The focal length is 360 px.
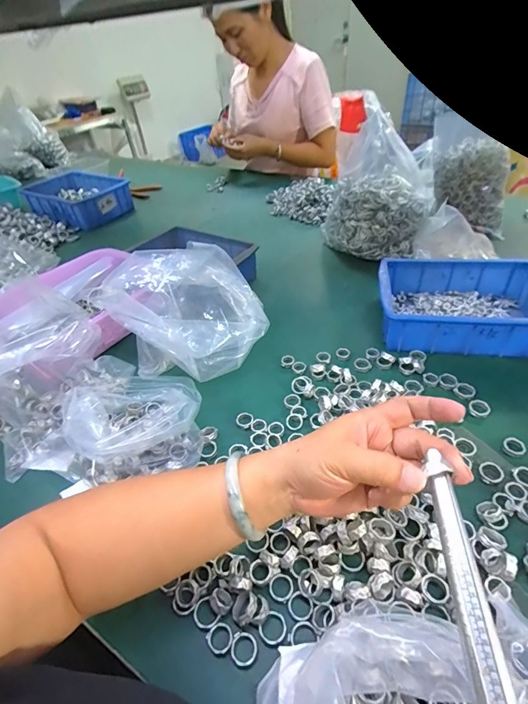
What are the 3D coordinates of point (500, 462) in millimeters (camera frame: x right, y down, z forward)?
(264, 124, 404)

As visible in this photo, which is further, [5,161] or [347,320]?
[5,161]

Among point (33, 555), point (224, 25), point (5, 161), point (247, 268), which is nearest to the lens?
point (33, 555)

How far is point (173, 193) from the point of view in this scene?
46.43 inches

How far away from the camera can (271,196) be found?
3.439 feet

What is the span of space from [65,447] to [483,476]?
488 millimetres

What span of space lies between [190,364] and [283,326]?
0.186 m

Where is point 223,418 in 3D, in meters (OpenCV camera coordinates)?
(-0.055, 0.089, 0.485)

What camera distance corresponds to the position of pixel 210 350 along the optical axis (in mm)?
474

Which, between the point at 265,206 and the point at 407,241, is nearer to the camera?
the point at 407,241

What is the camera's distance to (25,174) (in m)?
1.439

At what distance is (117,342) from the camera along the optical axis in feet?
2.054

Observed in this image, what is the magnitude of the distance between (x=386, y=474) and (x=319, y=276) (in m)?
0.572

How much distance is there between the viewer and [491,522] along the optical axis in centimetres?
34.8

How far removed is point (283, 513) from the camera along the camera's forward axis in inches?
10.87

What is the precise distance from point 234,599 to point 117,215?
105.7 centimetres

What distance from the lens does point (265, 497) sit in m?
0.270

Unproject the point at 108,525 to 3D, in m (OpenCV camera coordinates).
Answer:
(-0.113, 0.127, 0.264)

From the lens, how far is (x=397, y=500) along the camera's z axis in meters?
0.250

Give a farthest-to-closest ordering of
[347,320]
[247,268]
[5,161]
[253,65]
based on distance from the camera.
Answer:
[5,161] → [253,65] → [247,268] → [347,320]

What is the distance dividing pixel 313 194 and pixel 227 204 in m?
0.282

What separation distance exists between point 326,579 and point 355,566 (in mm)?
34

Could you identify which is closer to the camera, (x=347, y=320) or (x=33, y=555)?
(x=33, y=555)
